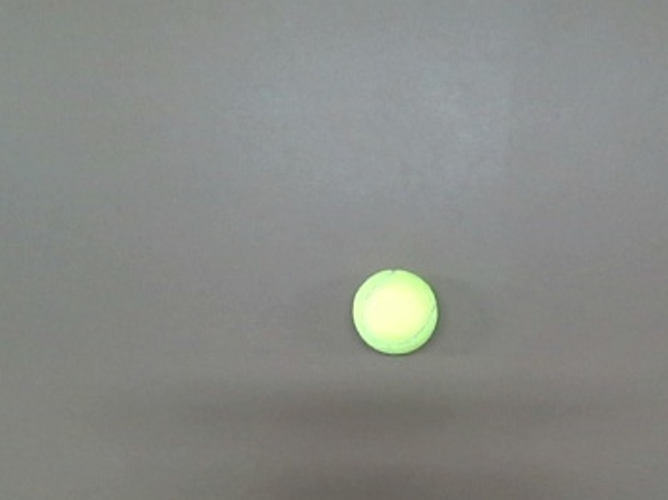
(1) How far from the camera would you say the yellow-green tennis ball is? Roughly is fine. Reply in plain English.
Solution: The depth is 22 inches.
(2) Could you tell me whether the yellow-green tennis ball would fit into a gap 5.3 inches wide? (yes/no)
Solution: yes
